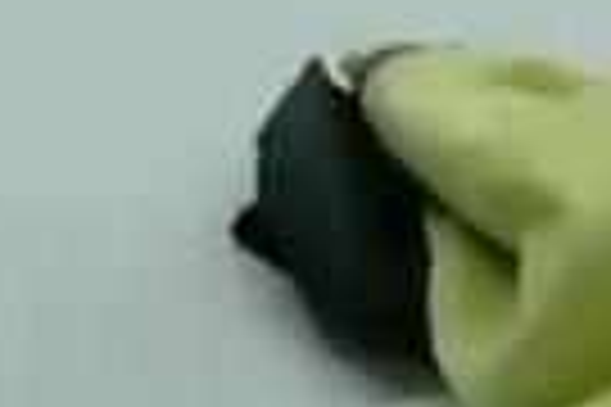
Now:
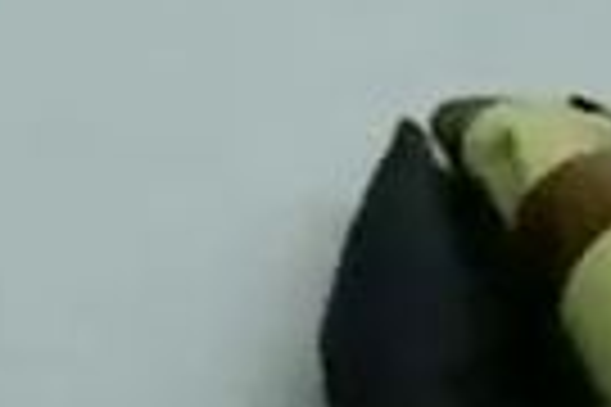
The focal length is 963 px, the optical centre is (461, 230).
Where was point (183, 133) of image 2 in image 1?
[216, 97]
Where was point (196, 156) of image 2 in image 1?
[223, 105]
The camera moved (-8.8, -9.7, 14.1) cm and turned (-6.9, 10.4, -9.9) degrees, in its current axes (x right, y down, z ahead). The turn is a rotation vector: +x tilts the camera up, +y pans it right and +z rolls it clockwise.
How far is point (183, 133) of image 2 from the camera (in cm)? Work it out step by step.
In image 1: (216, 97)
Lens distortion: too large to triangulate
Depth ≈ 19.7 cm
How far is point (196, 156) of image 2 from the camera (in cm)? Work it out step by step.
In image 1: (223, 105)
Lens distortion: too large to triangulate
Depth ≈ 19.3 cm
